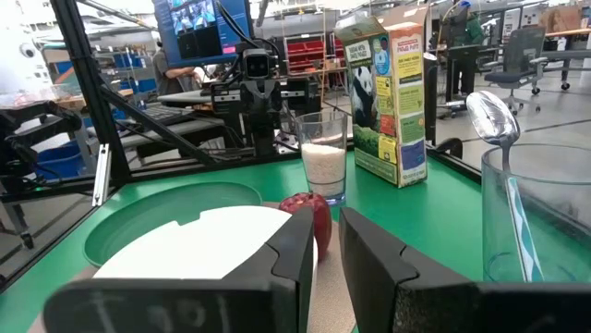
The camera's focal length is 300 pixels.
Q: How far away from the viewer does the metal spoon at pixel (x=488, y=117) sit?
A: About 279 millimetres.
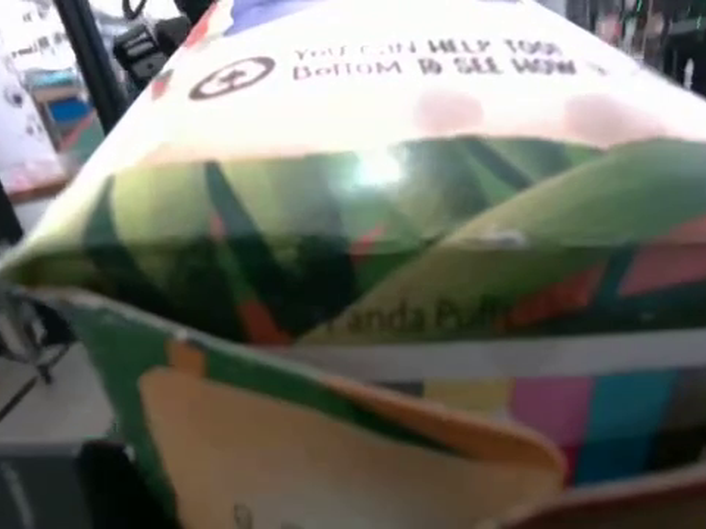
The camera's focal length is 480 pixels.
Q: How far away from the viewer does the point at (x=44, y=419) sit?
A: About 2362 millimetres.
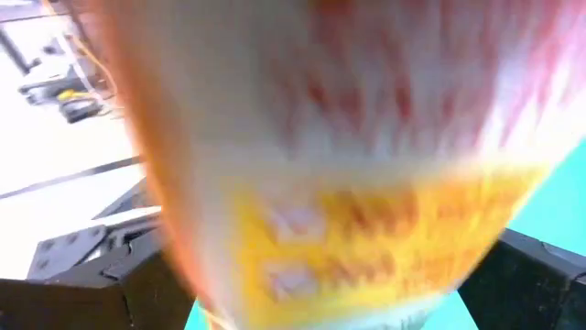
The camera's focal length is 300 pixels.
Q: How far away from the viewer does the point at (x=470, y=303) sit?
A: About 87 millimetres.
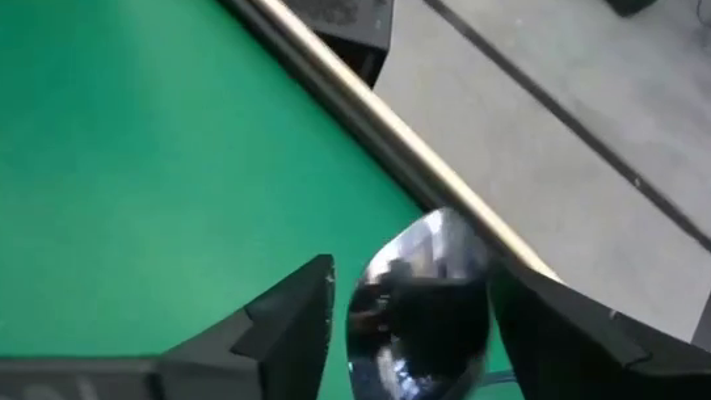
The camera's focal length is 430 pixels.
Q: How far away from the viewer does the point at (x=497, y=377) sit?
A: About 270 millimetres.
